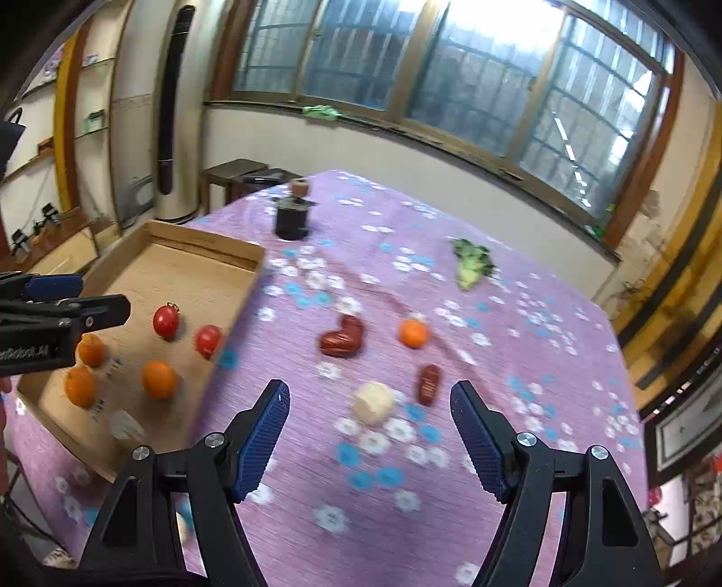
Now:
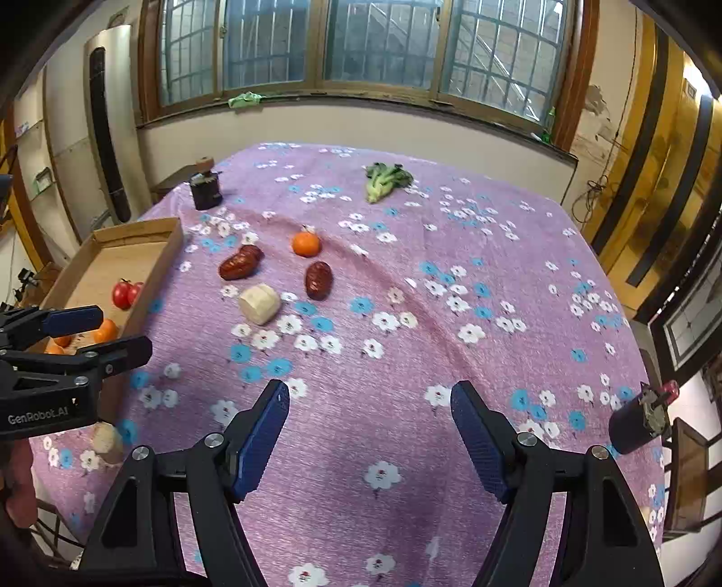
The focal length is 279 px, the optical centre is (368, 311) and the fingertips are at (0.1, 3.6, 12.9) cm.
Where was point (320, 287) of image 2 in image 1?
[433, 395]
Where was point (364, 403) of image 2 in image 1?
[464, 515]
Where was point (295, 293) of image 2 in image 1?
[403, 392]
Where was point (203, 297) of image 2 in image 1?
[295, 368]
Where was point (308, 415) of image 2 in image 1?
[418, 526]
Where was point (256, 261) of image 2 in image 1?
[359, 340]
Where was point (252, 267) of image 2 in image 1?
[356, 348]
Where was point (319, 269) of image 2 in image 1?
[434, 375]
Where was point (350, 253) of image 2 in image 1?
[455, 356]
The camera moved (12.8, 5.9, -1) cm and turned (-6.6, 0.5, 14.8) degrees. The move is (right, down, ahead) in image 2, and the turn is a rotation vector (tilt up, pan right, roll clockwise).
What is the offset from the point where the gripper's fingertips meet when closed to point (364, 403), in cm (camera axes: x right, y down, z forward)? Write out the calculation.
Same point in image 1: (464, 515)
Lens distortion: too large to triangulate
Depth by eye ≈ 22.0 cm
Right of the camera ≈ -0.3 cm
Down from the camera ≈ 7.6 cm
From the fingertips = (right, down, depth) - fingertips = (-0.3, 7.6, 22.0) - (0.1, 3.6, 12.9) = (-0.4, 4.0, 9.1) cm
Would the fingertips close on that exact spot? no
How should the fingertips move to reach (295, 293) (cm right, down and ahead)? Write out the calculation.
Same point in image 1: (403, 392)
Lens distortion: small
Corrected for the turn = (403, 392) rotated by (6.6, -0.5, -14.8) degrees = (415, 347)
Disparity in x = 415 - 295 = 120 px
Pixels from centre = 415 - 368 = 47 px
Depth = (focal length · move right - pixels from centre · move ahead) / disparity = (279 · 12.8 - 47 · (-1)) / 120 = (3571.2 - (-47)) / 120 = 3618.2 / 120 = 30.2 cm
Right of the camera ≈ -8.1 cm
Down from the camera ≈ -2.0 cm
From the fingertips = (right, down, depth) - fingertips = (-8.1, -2.0, 30.2) - (0.1, 3.6, 12.9) = (-8.2, -5.6, 17.3) cm
Would the fingertips close on that exact spot? no
